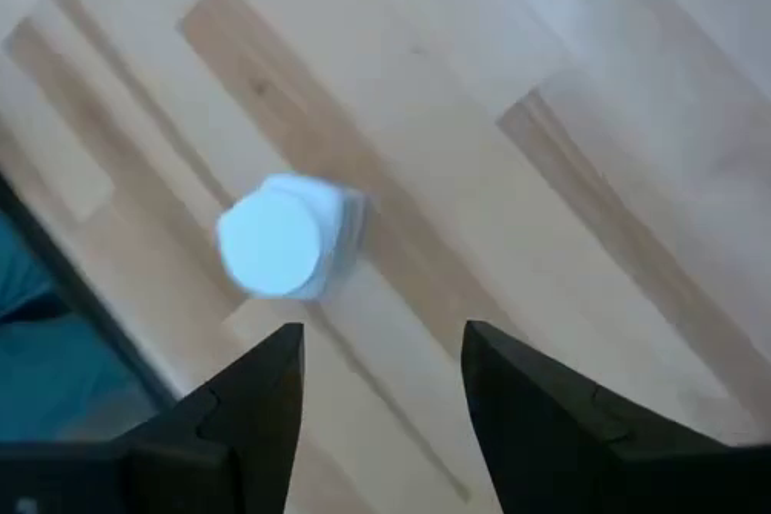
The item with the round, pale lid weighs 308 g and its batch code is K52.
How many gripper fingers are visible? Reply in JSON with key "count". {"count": 2}
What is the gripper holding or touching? Nothing
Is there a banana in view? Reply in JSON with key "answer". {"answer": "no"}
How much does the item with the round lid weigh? The item with the round lid weighs 308 g.
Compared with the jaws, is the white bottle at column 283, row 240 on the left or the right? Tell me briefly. Left, judging by the image.
